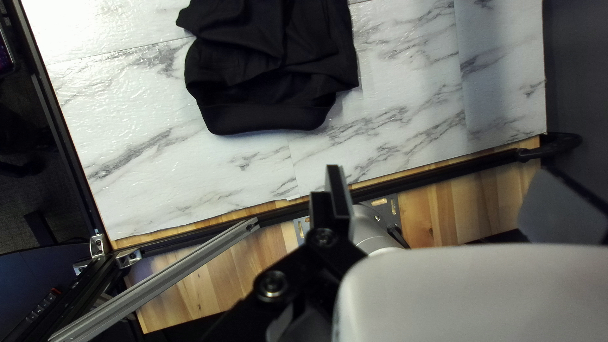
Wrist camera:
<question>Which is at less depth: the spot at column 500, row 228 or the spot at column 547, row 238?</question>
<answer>The spot at column 547, row 238 is in front.</answer>
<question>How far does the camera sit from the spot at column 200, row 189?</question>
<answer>It's roughly 52.7 cm from the lens.</answer>
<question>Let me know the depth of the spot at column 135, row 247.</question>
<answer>The camera is 51.9 cm from the spot at column 135, row 247.</answer>
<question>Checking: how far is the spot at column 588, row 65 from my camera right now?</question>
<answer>I'd estimate 53.1 cm.</answer>
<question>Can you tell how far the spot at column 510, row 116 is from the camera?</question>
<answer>Estimated at 58.8 cm.</answer>
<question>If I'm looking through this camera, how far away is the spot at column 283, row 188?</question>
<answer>54.8 cm, roughly.</answer>
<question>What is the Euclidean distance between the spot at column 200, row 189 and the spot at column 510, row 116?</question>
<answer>54.6 cm or so.</answer>
